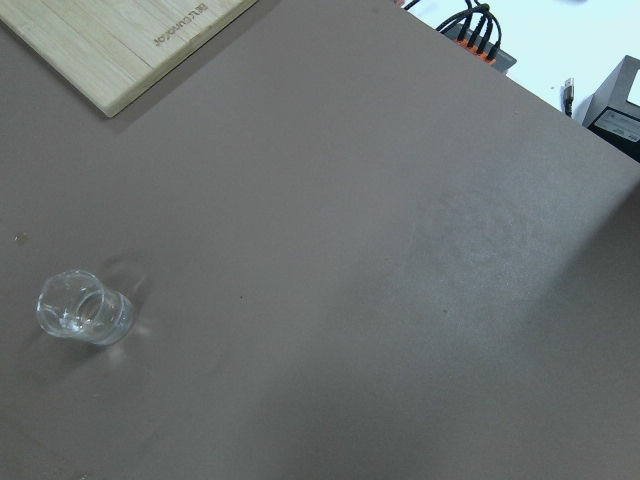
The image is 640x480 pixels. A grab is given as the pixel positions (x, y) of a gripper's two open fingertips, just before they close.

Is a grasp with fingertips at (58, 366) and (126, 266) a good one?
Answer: Yes

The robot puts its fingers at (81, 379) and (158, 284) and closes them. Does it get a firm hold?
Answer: No

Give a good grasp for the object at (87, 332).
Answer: [[66, 363], [112, 274]]

